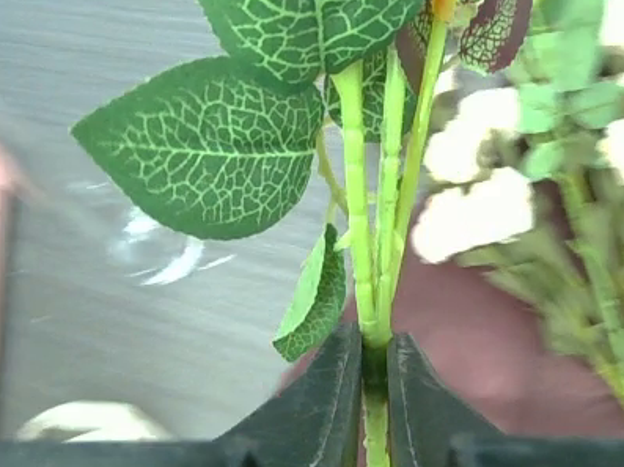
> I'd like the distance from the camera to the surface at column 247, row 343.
about 451 millimetres
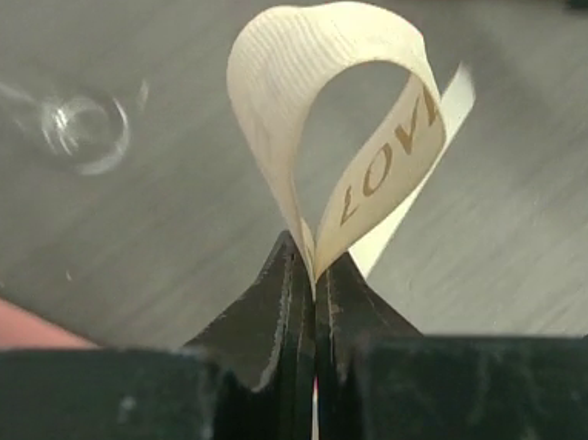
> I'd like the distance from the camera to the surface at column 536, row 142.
about 485 millimetres
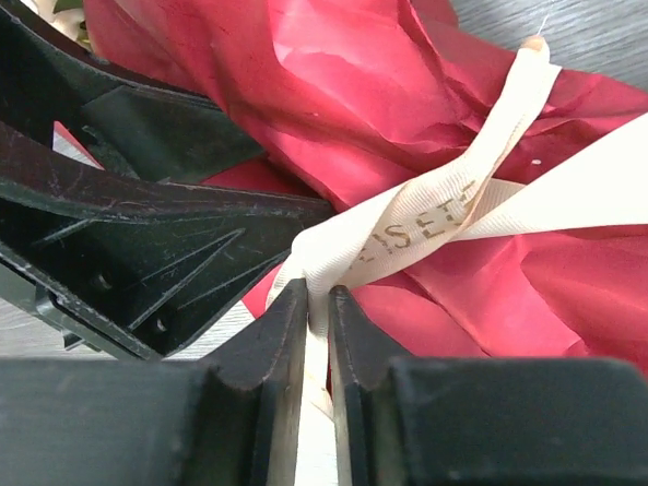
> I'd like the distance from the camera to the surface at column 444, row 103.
about 117 millimetres
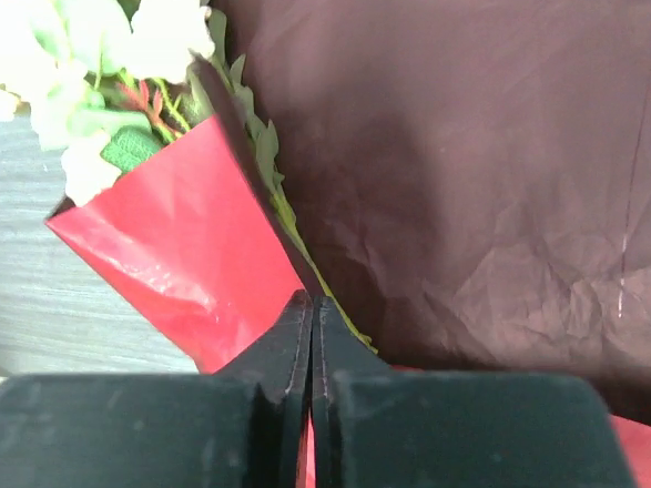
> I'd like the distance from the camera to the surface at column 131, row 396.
about 32 millimetres
